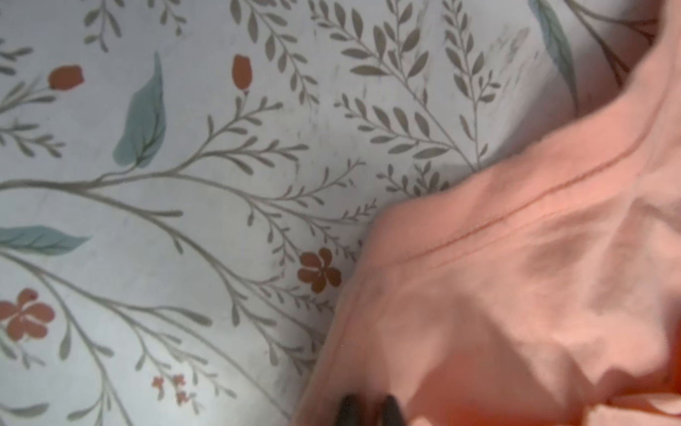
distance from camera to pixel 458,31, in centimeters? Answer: 11.3 centimeters
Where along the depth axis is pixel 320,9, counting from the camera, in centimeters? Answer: 11.0 centimeters
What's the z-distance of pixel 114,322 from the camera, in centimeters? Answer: 11.2 centimeters
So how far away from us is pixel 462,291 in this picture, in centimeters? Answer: 11.5 centimeters
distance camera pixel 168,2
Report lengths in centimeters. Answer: 10.8 centimeters
